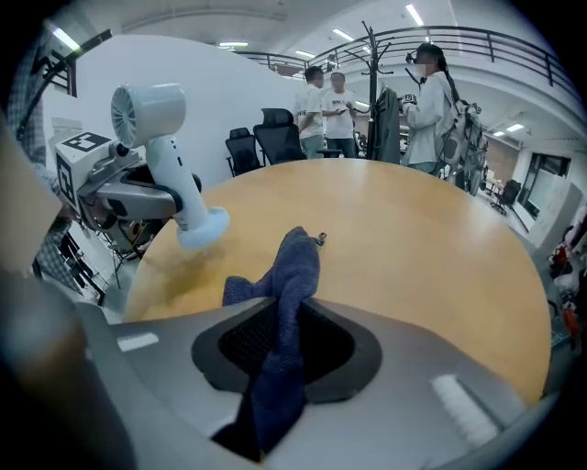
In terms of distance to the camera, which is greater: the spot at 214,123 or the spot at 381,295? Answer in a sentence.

The spot at 214,123 is further away.

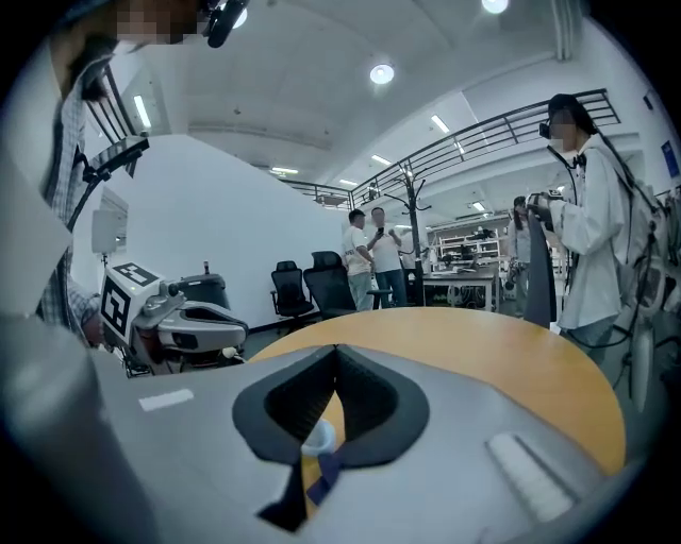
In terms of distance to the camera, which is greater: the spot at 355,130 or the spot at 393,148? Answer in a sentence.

The spot at 393,148 is further away.

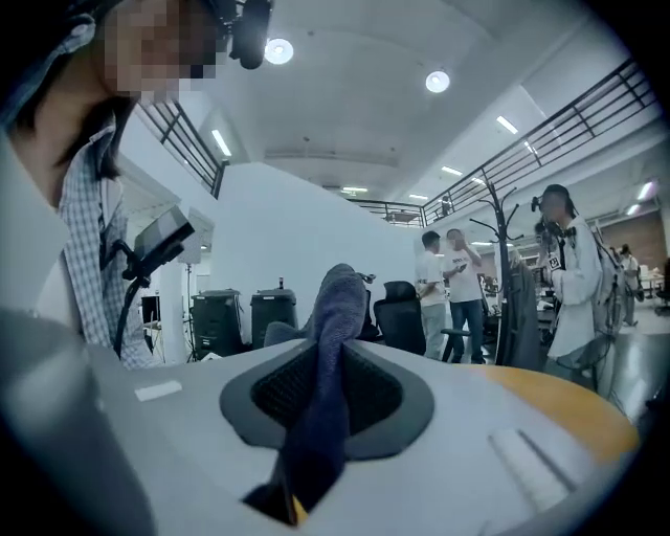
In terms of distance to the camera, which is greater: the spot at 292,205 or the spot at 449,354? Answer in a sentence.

The spot at 292,205 is further away.

